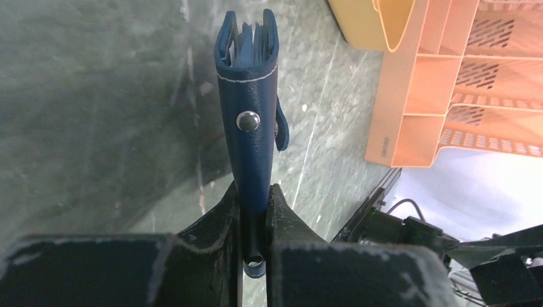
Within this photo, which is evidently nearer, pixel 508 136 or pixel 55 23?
pixel 55 23

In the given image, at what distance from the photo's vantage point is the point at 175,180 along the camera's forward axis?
0.15 metres

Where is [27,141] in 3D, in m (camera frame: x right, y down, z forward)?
(-0.085, -0.005, 0.095)

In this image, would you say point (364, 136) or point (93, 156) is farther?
point (364, 136)

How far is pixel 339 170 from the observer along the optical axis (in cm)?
35.8

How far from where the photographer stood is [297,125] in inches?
9.52

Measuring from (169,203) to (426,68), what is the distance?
0.41m

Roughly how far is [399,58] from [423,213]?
0.54 metres

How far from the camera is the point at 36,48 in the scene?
9.1cm

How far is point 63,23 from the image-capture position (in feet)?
0.31

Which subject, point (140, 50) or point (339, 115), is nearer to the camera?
point (140, 50)

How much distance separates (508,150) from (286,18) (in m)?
0.55

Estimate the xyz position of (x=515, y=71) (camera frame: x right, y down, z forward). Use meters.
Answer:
(0.475, -0.162, 0.530)

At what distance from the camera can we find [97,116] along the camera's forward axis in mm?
111

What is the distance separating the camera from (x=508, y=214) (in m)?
0.63

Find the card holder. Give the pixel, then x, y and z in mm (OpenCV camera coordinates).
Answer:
(248, 128), at (-7, -8, 83)

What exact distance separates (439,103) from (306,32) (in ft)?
0.96

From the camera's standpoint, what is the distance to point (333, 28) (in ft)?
0.81
